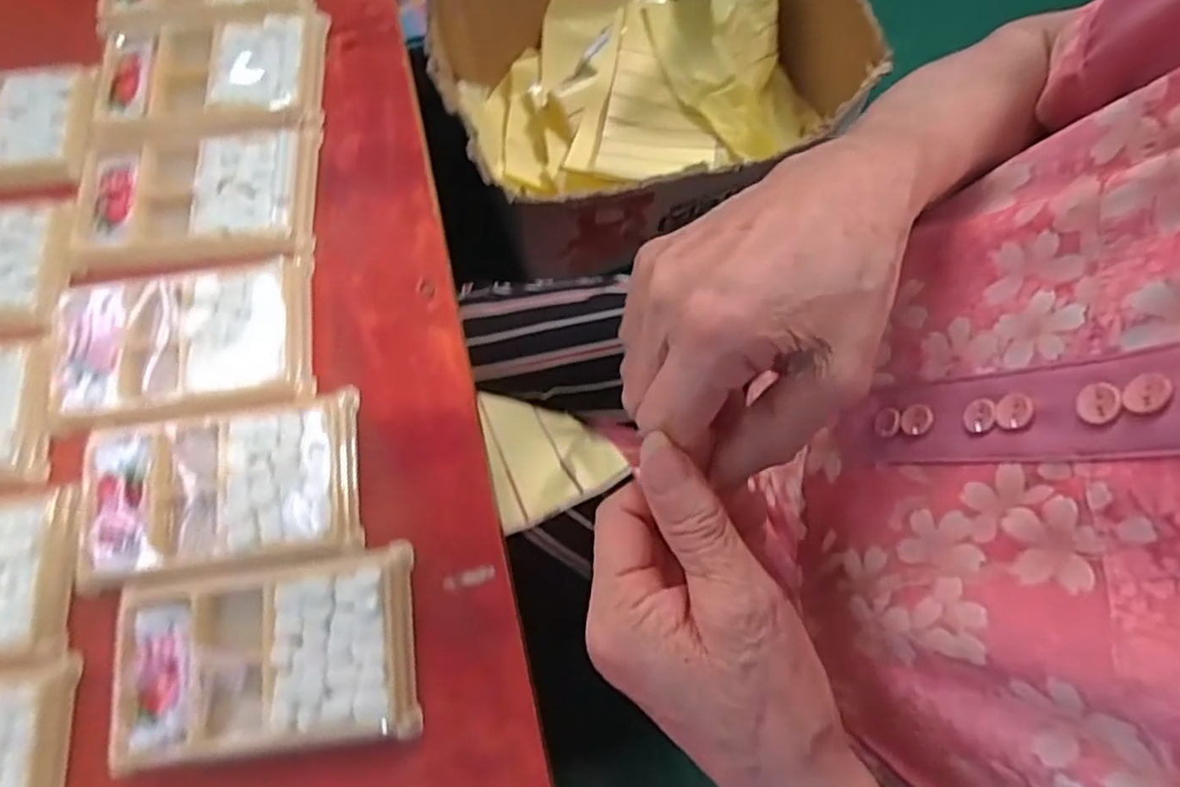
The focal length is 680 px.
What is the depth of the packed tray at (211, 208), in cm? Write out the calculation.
Opposite edges: (75, 210), (315, 191)
True size: about 13.4 cm
Size in pixels = sqrt((315 - 75)^2 + (210 - 191)^2) = 241 px
Distance = focal length * true size / size in pixels = 680 * 13.4 / 241 = 37.8 cm
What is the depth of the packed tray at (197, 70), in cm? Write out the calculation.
Opposite edges: (98, 88), (324, 62)
True size: about 13.5 cm
Size in pixels = sqrt((324 - 98)^2 + (88 - 62)^2) = 227 px
Distance = focal length * true size / size in pixels = 680 * 13.5 / 227 = 40.4 cm
